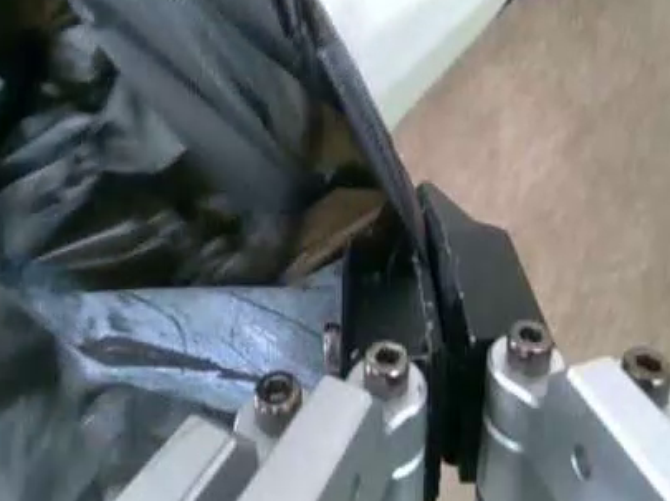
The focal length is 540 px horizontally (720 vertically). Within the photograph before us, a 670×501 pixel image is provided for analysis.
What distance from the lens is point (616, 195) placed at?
1.672 ft

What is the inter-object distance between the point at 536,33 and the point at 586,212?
18.4 centimetres

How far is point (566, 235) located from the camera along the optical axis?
1.761ft

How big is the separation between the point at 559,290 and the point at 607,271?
47 mm

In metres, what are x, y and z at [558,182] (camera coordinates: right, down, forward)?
(0.236, -0.054, 0.554)

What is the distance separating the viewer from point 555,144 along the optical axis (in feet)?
1.860

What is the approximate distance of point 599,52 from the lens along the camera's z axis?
0.555 meters

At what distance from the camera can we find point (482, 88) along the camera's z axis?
0.647 m

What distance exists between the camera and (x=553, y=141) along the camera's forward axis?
56.9 centimetres

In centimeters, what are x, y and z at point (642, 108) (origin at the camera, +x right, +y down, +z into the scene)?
(30.5, -10.5, 51.1)

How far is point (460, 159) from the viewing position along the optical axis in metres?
0.645

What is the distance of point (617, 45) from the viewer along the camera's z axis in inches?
21.34

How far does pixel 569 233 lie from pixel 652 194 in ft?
0.263

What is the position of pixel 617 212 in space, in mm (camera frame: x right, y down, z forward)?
(274, -28, 505)

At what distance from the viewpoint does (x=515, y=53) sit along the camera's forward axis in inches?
24.60
